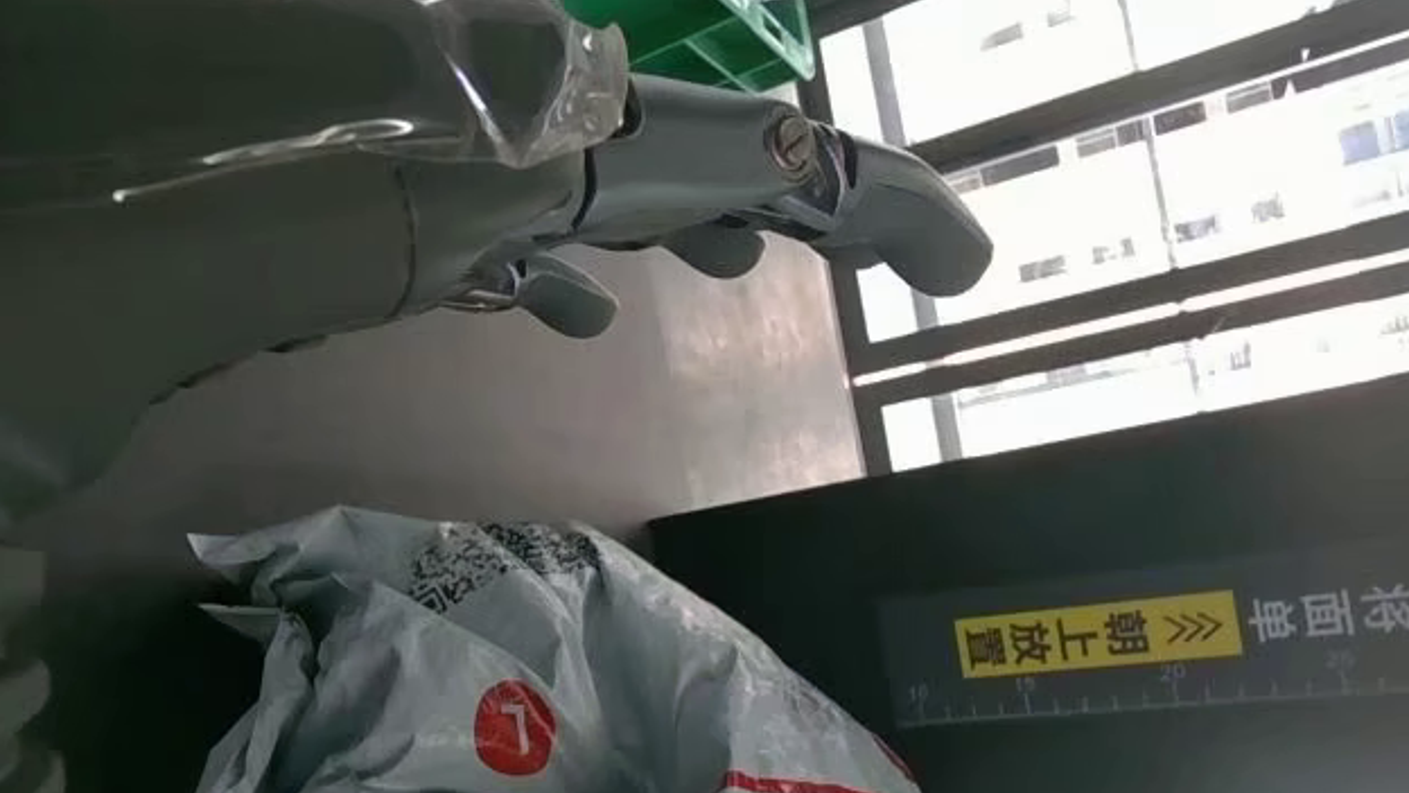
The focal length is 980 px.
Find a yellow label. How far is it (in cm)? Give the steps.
Position in the image: (1182, 626)
Edges: (959, 652), (1237, 622)
Size in the image = sqrt((1237 - 959)**2 + (652 - 622)**2) = 280 px
Real size ~ 9.3 cm
Depth = focal length * real size / size in the image = 980 * 9.3 / 280 = 32.5 cm
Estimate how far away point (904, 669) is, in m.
0.370
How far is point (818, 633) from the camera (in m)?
0.383
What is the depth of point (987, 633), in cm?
35.6
